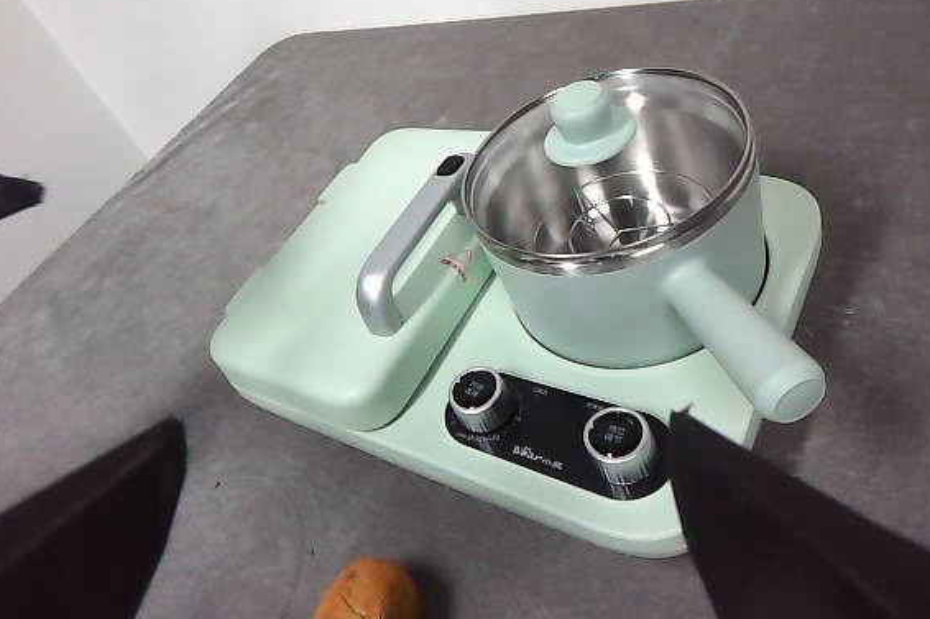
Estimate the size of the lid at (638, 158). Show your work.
Actual size ≈ 15.0 cm
Opposite edges: (475, 222), (746, 117)
Size in the image = √((746 - 475)² + (222 - 117)²) = 291 px
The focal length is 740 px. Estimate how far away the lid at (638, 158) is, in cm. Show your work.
Distance = focal length · actual size / size in the image = 740 · 15.0 / 291 = 38.1 cm
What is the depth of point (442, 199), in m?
0.480
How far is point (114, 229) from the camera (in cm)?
89.7
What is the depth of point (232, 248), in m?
0.764
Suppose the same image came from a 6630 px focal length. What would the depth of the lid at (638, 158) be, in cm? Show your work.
Distance = focal length · actual size / size in the image = 6630 · 15.0 / 291 = 341.8 cm
